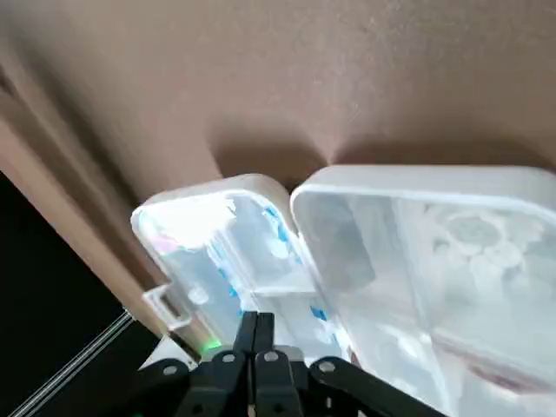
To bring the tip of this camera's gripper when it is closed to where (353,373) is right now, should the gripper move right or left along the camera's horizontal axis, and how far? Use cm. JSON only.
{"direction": "right", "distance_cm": 3.0}

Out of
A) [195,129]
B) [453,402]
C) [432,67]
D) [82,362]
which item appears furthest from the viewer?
[82,362]

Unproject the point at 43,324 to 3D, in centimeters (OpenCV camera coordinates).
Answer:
(-72.3, 35.1, 102.1)

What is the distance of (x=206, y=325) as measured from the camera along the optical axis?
0.176 metres

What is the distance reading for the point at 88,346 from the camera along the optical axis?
43.90 inches

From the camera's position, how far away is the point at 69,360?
1089 mm

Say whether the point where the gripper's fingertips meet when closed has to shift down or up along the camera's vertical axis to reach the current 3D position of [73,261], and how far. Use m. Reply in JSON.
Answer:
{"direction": "down", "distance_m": 0.109}

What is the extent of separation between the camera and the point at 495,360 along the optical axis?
0.318ft

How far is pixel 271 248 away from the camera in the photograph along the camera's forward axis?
132 mm

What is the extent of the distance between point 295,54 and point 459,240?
0.065 meters

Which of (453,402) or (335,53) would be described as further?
(453,402)

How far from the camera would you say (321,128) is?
103mm

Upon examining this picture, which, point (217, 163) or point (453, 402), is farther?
point (217, 163)

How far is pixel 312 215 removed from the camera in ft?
0.334

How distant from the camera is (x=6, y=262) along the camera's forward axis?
938 mm

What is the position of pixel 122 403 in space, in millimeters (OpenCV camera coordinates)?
(-41, 51, 88)

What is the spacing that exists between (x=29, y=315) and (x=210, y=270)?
3.723 feet

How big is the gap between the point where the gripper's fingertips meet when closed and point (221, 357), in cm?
4.9

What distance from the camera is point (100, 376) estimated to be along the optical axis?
3.614 feet

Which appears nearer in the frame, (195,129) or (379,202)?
(379,202)

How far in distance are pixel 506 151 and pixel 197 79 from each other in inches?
4.06

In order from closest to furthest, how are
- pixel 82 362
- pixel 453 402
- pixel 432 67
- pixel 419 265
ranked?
pixel 432 67 < pixel 419 265 < pixel 453 402 < pixel 82 362

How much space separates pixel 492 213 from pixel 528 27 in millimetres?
34

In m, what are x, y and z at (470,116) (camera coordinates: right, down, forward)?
(0.042, -0.021, 0.074)

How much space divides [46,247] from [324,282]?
3.722 ft

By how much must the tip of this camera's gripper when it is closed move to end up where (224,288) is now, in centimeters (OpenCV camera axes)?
(-1.8, -1.7, 0.7)

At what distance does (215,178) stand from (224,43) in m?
0.071
